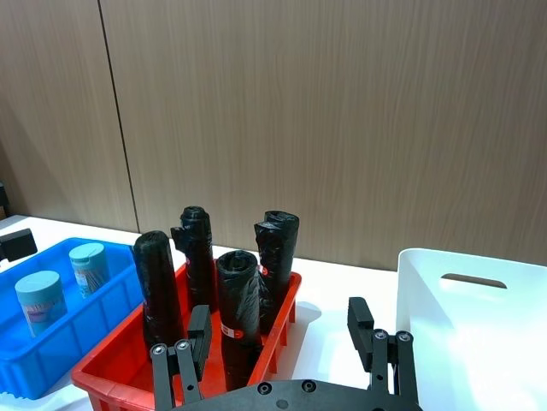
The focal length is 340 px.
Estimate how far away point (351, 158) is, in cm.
56.8
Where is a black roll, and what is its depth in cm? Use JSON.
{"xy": [236, 265], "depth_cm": 33.4}
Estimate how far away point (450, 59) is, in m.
0.475
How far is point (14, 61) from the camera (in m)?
0.696
